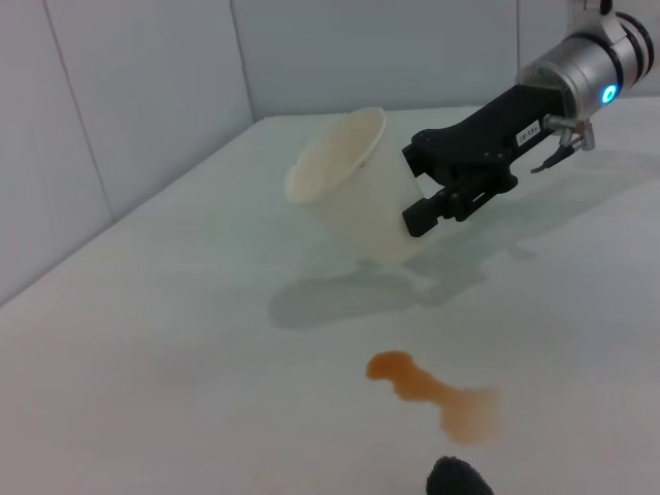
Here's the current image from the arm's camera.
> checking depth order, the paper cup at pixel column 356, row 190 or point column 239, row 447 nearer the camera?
Point column 239, row 447.
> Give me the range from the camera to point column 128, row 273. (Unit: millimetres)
523 millimeters.
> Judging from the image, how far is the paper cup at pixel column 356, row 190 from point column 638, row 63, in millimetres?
218 millimeters.
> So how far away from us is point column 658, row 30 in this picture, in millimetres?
429 millimeters.
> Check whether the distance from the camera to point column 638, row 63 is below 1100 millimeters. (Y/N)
Y.
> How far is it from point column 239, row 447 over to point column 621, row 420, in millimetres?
194 millimeters.
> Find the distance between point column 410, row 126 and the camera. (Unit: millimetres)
811 millimeters.
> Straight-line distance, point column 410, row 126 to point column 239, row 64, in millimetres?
264 millimeters.
